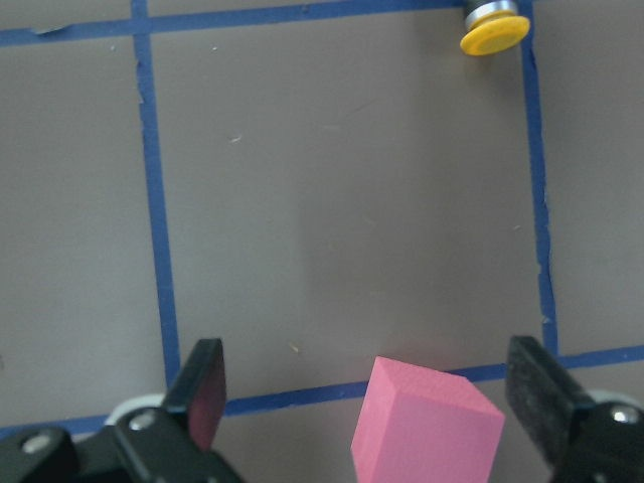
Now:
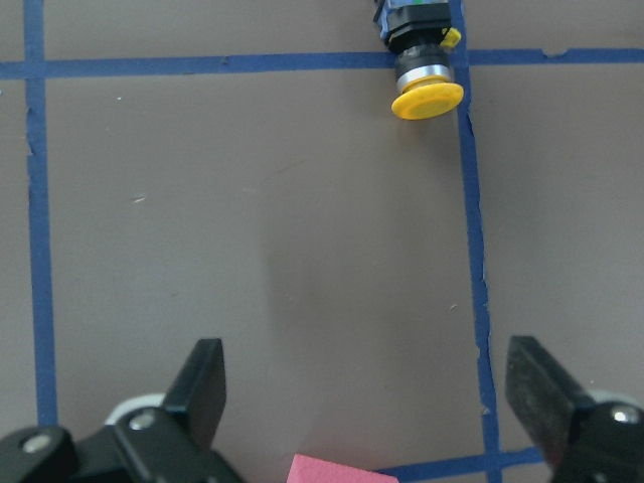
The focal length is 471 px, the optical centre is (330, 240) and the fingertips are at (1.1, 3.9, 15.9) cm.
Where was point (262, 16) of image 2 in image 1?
out of view
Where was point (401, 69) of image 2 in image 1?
[470, 7]
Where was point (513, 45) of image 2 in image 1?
out of view
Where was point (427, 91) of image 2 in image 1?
[495, 26]
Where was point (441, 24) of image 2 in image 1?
out of view
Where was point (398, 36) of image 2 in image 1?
out of view
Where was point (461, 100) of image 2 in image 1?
[527, 33]
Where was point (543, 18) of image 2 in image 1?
out of view
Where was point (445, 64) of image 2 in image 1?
[512, 1]
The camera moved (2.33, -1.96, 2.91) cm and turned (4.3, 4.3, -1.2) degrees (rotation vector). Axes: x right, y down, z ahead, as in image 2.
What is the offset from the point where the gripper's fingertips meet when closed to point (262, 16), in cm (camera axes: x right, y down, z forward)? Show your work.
Same point in image 1: out of view, so can't triangulate
Depth by eye ≈ 26.9 cm
Right of the camera = (x - centre x) * depth / focal length = (262 - 330) * 26.9 / 471 = -3.9 cm
Down from the camera = (y - centre y) * depth / focal length = (16 - 240) * 26.9 / 471 = -12.8 cm
Offset = (right, down, depth) - fingertips = (-3.9, -12.8, 26.9) - (1.1, 3.9, 15.9) = (-5.0, -16.7, 11.0) cm
Between the fingers? no
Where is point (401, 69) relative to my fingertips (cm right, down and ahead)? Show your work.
Same point in image 1: (470, 7)
Lens distortion: small
With the camera's turn undone = (470, 7) rotated by (-4.3, -4.3, 1.2) degrees = (433, 56)
Parallax in x = 433 - 401 = 32 px
Pixels from centre = 433 - 330 = 103 px
Depth = (focal length * move right - pixels from centre * move ahead) / parallax = (471 * 2.33 - 103 * 2.91) / 32 = (1097.43 - 299.73) / 32 = 797.7 / 32 = 24.9 cm
Right of the camera = (x - centre x) * depth / focal length = (401 - 330) * 24.9 / 471 = 3.8 cm
Down from the camera = (y - centre y) * depth / focal length = (69 - 240) * 24.9 / 471 = -9.0 cm
Offset = (right, down, depth) - fingertips = (3.8, -9.0, 24.9) - (1.1, 3.9, 15.9) = (2.7, -12.9, 9.0) cm
Between the fingers? no
